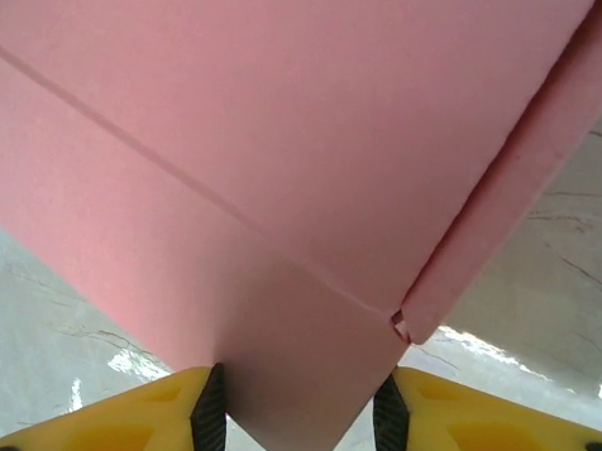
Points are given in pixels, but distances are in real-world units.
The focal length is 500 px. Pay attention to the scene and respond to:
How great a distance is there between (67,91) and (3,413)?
16.7 centimetres

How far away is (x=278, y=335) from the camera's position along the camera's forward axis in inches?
3.65

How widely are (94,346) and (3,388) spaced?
0.065 metres

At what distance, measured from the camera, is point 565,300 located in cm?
9.9

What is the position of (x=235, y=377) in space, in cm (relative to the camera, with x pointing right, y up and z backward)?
(-1.3, -2.9, -9.8)

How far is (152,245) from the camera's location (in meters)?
0.098

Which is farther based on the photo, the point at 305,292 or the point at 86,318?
the point at 86,318

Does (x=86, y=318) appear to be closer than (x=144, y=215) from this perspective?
No

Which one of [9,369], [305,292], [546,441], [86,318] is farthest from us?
[9,369]

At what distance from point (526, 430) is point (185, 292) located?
0.063 metres

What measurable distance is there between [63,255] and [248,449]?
80 mm

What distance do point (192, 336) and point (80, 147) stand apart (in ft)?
0.147

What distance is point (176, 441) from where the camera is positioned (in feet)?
0.210

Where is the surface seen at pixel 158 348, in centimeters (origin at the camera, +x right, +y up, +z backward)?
(-2.9, -2.5, -10.2)

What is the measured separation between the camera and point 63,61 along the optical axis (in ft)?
0.319

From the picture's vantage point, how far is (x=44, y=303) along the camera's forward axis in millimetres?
173

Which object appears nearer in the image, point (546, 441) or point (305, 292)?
point (546, 441)

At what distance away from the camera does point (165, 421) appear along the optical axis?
6.9cm

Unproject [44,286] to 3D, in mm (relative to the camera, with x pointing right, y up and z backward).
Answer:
(-89, -21, -171)

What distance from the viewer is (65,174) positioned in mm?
102

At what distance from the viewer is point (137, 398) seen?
0.076 metres

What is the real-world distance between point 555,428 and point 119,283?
0.081 m

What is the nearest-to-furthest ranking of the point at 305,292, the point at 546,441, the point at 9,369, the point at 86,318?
the point at 546,441 → the point at 305,292 → the point at 86,318 → the point at 9,369
